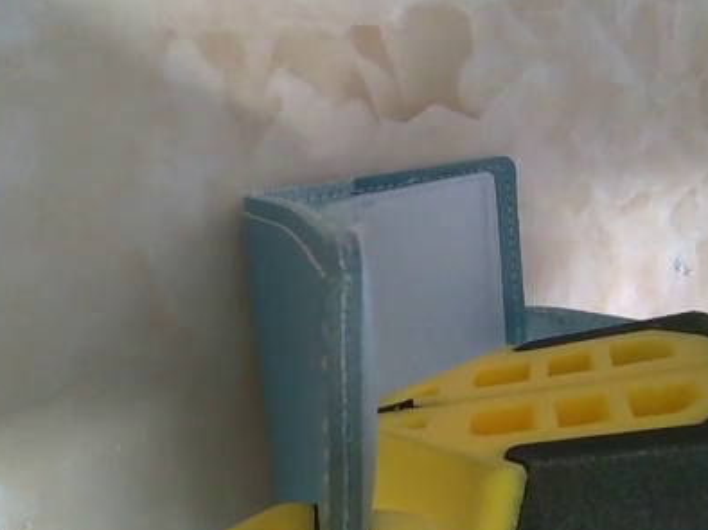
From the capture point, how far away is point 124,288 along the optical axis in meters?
0.121

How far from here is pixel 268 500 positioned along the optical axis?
147 millimetres

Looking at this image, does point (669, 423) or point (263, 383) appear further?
point (263, 383)

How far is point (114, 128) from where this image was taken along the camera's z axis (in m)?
0.116

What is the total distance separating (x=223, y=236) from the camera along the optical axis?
133 millimetres

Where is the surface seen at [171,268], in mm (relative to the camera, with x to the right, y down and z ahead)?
(-33, 1, 127)

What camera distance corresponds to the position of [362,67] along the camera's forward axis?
0.151 metres

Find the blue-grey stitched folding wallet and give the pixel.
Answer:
[297, 320]

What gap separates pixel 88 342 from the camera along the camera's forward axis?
0.385 ft

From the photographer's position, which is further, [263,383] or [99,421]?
[263,383]

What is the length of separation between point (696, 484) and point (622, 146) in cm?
16.1

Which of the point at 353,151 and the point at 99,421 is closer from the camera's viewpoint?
the point at 99,421

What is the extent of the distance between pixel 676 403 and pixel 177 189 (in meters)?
0.089

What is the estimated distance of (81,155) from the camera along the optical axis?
0.113 m

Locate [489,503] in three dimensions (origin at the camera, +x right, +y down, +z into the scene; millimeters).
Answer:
(18, 32, 95)

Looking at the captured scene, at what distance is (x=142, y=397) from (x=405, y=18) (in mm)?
98

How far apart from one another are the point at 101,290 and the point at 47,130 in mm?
27

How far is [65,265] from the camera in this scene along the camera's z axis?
0.372 feet
